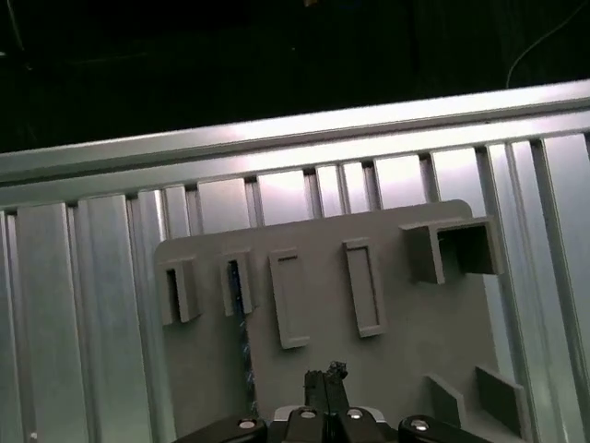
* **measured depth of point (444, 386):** 21.0 centimeters
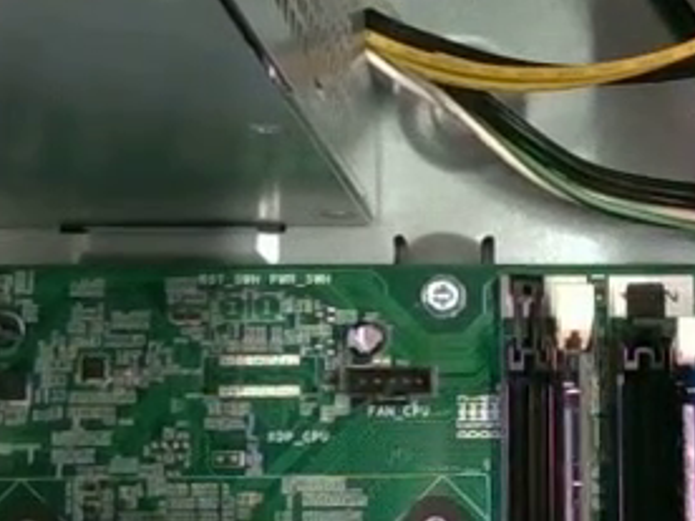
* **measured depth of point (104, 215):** 19.4 centimeters
